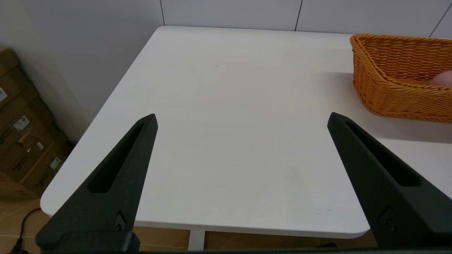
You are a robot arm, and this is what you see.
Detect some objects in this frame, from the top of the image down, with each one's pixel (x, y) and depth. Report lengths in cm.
1. brown wicker basket: [392, 74], 49.2 cm
2. brown cardboard box: [13, 82], 87.5 cm
3. brown cardboard box: [13, 108], 89.5 cm
4. brown cardboard box: [35, 116], 98.4 cm
5. brown cardboard box: [22, 155], 96.0 cm
6. brown cardboard box: [33, 184], 103.4 cm

